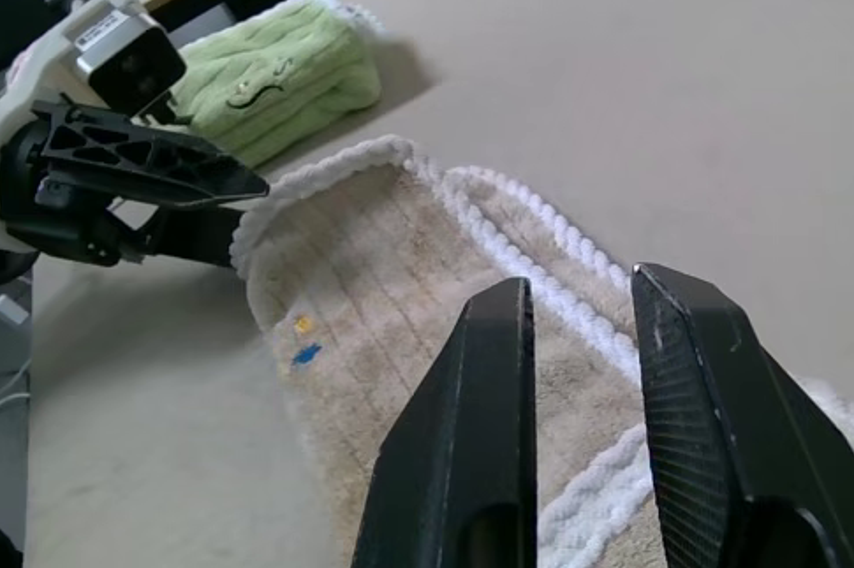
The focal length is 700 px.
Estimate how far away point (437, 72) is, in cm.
40.9
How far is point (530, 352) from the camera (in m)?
0.07
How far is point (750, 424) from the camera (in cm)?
6.5
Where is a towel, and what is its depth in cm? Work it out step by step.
Location: (270, 80)
Endpoints: (180, 124), (366, 40)
Size in pixels = sqrt((366 - 180)^2 + (124 - 40)^2) = 204 px
True size ≈ 11.4 cm
Distance = focal length * true size / size in pixels = 700 * 11.4 / 204 = 39.1 cm
